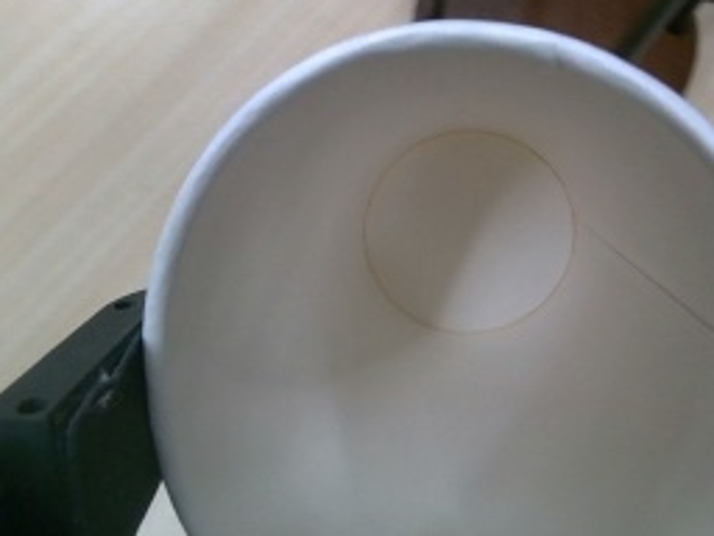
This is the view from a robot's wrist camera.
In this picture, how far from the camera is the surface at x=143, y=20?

24.4 cm

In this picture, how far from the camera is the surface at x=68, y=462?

6.4 cm

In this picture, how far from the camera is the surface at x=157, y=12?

24.4 cm

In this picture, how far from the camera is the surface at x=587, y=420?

9.9 cm

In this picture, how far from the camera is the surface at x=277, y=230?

9.5 cm

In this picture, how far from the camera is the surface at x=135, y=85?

23.8 cm

